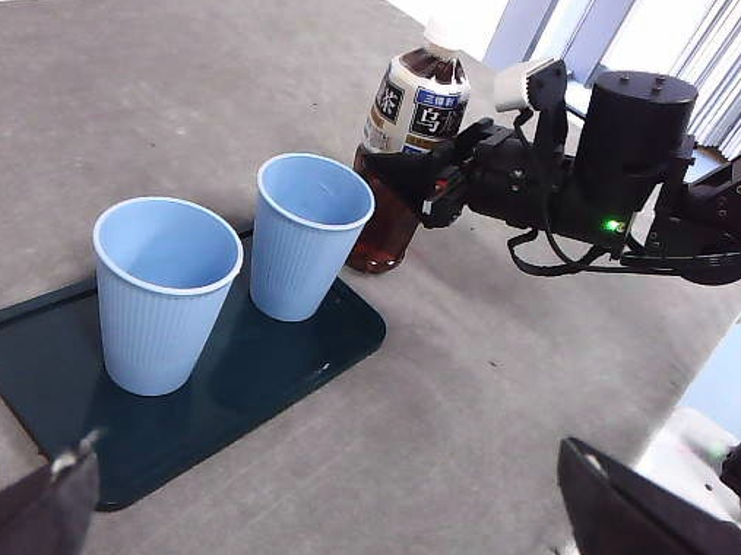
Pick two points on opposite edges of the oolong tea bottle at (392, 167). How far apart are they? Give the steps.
Actual size ≈ 20.5 cm
Opposite edges: (352, 265), (449, 34)
Size in pixels = sqrt((449 - 352)^2 + (265 - 34)^2) = 251 px
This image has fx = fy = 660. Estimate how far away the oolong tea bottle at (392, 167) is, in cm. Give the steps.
Distance from the camera = focal length * actual size / size in pixels = 660 * 20.5 / 251 = 53.9 cm
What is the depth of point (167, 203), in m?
0.409
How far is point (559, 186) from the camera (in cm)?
47.0
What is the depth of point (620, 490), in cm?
9.9
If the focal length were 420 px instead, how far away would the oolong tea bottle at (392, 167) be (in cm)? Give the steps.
Distance from the camera = focal length * actual size / size in pixels = 420 * 20.5 / 251 = 34.3 cm
